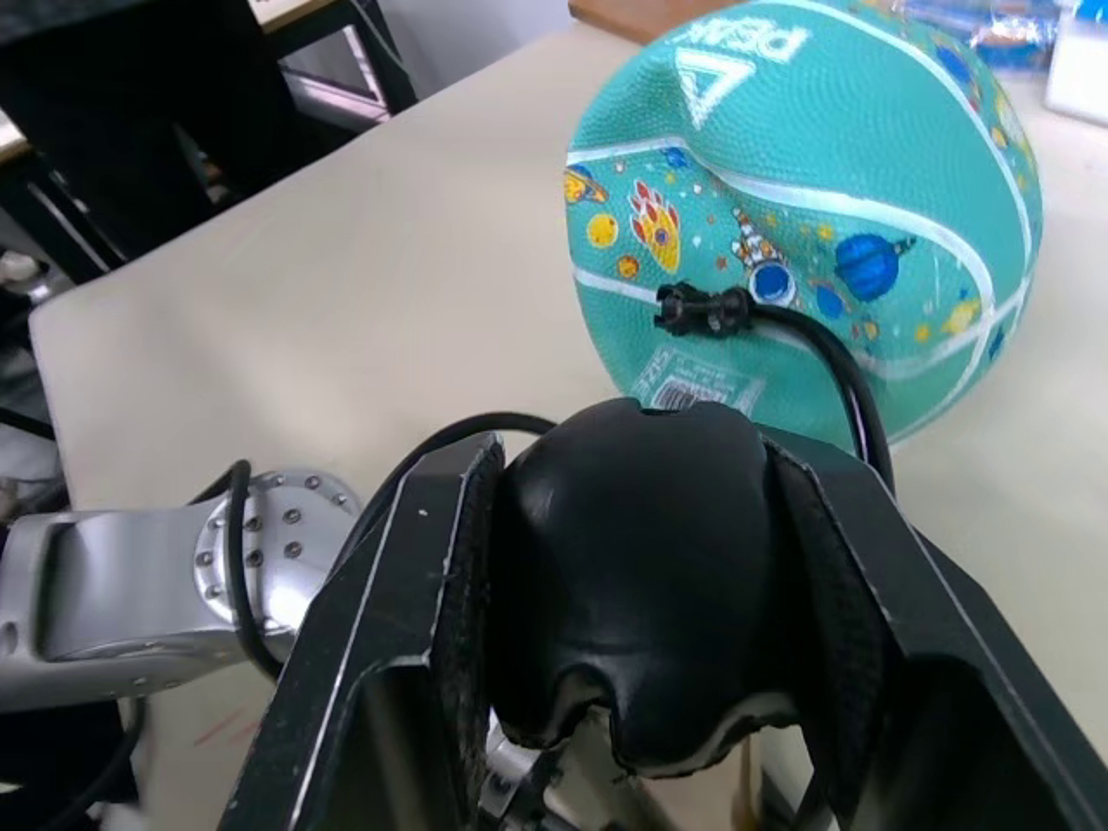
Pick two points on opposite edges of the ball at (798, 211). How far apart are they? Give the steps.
Physical size ≈ 17.4 cm
Endpoints: (568, 163), (1034, 261)
Size in pixels = √((1034 - 568)² + (261 - 163)²) = 476 px
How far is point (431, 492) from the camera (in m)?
0.075
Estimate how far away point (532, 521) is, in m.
0.078
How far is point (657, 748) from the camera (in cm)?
6.4
